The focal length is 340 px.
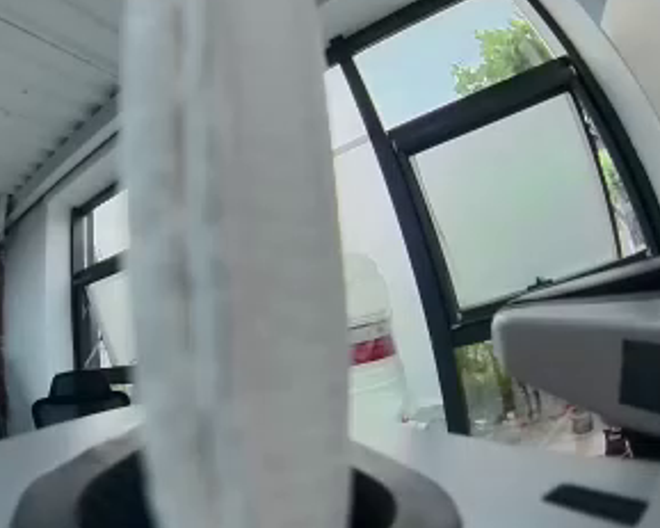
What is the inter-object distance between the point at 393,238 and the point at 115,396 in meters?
1.634

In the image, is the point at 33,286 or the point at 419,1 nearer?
the point at 419,1

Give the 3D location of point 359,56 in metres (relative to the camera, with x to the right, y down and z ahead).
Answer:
(0.203, -1.058, 1.641)

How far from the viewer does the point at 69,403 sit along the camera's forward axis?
1412mm

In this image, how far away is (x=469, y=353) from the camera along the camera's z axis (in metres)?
1.362

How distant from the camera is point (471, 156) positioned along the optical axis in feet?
4.742

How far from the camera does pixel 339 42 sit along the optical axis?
1.621 meters

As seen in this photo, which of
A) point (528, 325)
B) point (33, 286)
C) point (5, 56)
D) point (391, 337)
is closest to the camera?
point (528, 325)

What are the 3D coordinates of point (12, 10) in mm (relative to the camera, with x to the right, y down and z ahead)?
(-1468, -1253, 929)

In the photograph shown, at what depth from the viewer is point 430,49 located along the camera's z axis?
152.2 cm

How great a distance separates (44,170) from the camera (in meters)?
2.121

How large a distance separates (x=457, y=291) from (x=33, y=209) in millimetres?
3377

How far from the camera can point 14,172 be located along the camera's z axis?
2.104 meters

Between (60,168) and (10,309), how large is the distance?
5.288ft

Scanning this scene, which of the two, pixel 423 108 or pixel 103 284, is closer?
pixel 423 108

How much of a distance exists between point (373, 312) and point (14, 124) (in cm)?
262.6

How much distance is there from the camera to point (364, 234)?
5.321 ft

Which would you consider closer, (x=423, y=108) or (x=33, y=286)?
(x=423, y=108)

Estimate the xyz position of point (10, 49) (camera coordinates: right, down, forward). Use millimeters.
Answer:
(-1662, -1173, 1109)

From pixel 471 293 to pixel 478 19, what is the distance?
125.5 centimetres

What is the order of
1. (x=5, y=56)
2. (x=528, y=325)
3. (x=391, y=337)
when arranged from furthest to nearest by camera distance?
(x=5, y=56)
(x=391, y=337)
(x=528, y=325)

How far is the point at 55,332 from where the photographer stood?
2.155 meters

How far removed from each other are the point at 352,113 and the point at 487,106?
0.630m
